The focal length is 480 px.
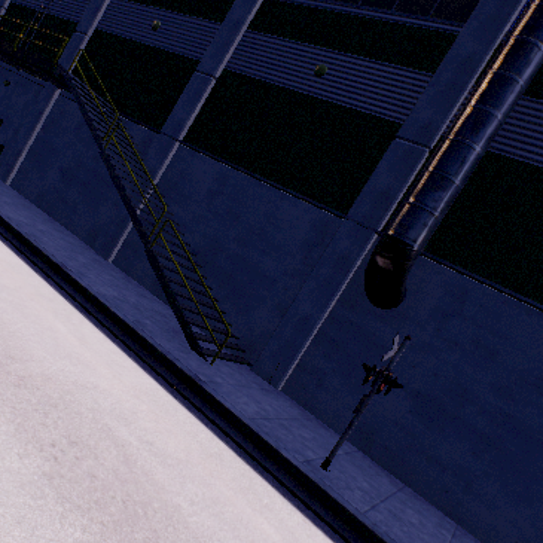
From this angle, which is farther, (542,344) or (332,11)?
(332,11)

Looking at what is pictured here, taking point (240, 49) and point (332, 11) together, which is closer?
point (332, 11)

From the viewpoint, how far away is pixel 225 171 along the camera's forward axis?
1576 centimetres

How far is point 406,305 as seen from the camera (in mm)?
12280

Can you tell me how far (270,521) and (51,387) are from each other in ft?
11.0

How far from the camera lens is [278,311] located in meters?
13.6

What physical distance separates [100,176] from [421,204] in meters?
12.4

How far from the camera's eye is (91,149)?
18.9m

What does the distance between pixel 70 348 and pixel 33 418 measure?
8.84ft

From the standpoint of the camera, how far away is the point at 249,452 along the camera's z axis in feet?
25.5

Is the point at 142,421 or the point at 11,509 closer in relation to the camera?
the point at 11,509

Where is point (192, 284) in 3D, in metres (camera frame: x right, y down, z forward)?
(-2.58, 0.47, 15.08)

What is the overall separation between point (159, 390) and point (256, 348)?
561 centimetres

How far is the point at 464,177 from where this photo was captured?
1139cm

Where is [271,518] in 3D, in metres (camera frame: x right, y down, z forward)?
(-0.02, 3.28, 6.14)

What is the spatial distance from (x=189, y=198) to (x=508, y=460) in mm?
11574

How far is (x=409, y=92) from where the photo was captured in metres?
13.9

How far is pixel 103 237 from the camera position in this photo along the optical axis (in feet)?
55.8

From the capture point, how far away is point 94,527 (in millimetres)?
3932

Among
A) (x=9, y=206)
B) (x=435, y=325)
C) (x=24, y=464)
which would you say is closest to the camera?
(x=24, y=464)

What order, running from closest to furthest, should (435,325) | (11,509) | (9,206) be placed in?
1. (11,509)
2. (435,325)
3. (9,206)

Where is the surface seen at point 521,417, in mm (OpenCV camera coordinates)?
(5286, 3168, 10681)

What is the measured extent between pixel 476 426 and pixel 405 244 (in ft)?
14.2
